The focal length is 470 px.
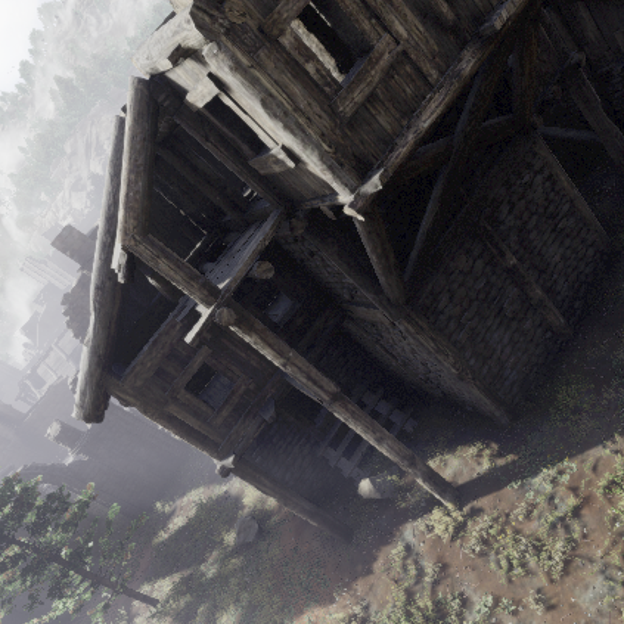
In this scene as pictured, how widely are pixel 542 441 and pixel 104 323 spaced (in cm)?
949

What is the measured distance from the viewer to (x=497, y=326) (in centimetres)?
1035

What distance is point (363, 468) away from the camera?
13177 millimetres

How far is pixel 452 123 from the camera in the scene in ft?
31.2

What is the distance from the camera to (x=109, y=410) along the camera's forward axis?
24505 mm

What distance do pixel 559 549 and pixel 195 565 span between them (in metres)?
14.3

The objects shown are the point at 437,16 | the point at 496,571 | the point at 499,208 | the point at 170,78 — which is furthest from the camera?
the point at 499,208

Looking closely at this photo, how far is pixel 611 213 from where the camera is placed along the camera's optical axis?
41.9 ft

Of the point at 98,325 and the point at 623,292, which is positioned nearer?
the point at 98,325

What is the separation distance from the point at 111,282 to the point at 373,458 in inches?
334

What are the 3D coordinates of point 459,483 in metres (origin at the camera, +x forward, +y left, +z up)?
(10.95, -3.63, -4.20)

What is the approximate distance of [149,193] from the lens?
7718 mm

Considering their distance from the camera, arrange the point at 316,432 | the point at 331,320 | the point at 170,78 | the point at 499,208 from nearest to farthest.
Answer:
the point at 170,78 → the point at 499,208 → the point at 331,320 → the point at 316,432

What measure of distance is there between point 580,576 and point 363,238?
6908 mm

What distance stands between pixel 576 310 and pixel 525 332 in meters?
1.79

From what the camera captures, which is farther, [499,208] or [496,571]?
[499,208]

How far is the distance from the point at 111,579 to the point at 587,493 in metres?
17.7

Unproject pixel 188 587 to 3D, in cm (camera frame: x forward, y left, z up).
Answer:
(1711, 451, -1020)

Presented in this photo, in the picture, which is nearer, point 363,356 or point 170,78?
point 170,78

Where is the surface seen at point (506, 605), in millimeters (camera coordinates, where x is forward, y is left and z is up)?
(8097, -3654, -5503)

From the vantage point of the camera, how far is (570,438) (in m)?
9.34

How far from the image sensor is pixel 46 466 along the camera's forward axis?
23301 mm

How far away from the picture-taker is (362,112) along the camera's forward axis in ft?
21.3
